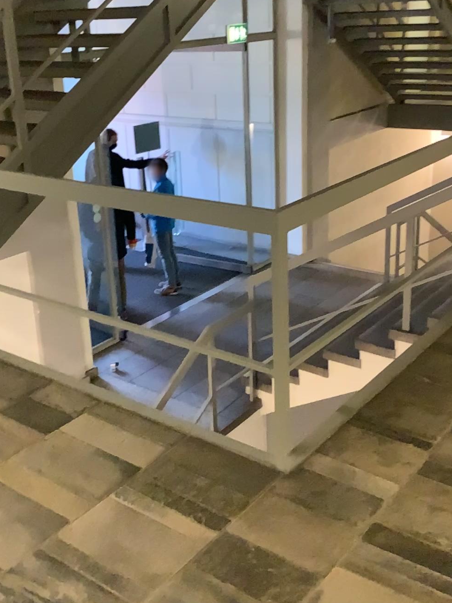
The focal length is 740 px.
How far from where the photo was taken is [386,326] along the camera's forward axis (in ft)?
10.4

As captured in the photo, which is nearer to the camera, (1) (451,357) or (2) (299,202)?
(2) (299,202)

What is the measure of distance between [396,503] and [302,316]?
75 cm

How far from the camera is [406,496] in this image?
2.40 m

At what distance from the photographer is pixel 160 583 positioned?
209 cm

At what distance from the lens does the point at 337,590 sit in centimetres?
205

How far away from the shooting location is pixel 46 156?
13.2 feet

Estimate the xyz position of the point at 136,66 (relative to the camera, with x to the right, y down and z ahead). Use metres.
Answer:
(-0.57, -1.49, 4.58)

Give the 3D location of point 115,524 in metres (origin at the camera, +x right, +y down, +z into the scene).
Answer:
(-0.34, 0.68, 2.32)

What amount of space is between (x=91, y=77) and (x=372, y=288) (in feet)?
7.52

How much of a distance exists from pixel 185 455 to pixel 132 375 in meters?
0.66

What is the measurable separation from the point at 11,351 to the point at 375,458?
1785mm

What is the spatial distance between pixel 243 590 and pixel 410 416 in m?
1.08

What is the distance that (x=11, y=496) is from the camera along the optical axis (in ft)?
8.06

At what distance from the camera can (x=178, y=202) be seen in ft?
8.48

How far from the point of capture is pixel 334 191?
2.63 m

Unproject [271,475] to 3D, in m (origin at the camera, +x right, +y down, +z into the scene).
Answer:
(0.15, 0.58, 2.53)

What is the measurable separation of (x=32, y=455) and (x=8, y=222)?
175 cm

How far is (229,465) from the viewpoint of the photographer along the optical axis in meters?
2.60
